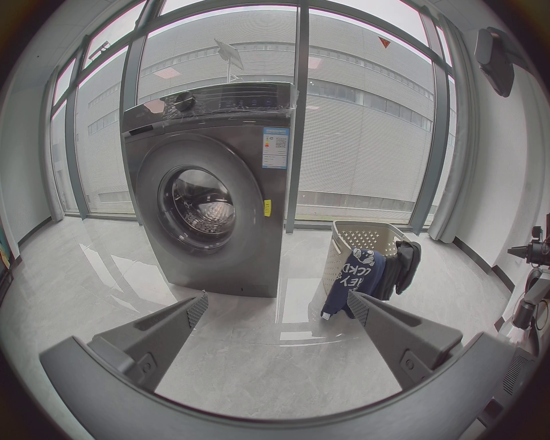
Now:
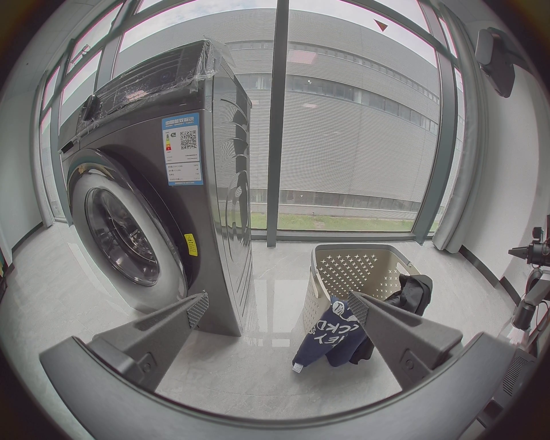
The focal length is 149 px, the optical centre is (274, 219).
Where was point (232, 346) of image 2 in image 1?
[269, 306]
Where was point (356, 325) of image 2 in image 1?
[369, 268]
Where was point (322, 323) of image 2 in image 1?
[347, 266]
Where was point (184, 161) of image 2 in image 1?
[276, 154]
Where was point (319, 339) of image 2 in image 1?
[344, 281]
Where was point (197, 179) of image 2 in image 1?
[283, 165]
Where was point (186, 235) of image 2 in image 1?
[265, 201]
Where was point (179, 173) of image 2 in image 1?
[271, 160]
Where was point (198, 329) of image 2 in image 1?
[239, 295]
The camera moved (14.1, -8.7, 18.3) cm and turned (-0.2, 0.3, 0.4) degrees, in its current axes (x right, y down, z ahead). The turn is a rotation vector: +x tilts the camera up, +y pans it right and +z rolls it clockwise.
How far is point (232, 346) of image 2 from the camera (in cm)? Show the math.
Same point in image 1: (269, 306)
Lens distortion: too large to triangulate
Depth ≈ 46.2 cm
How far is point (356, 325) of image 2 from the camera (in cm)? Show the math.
Same point in image 1: (369, 268)
Lens distortion: too large to triangulate
Depth ≈ 29.3 cm
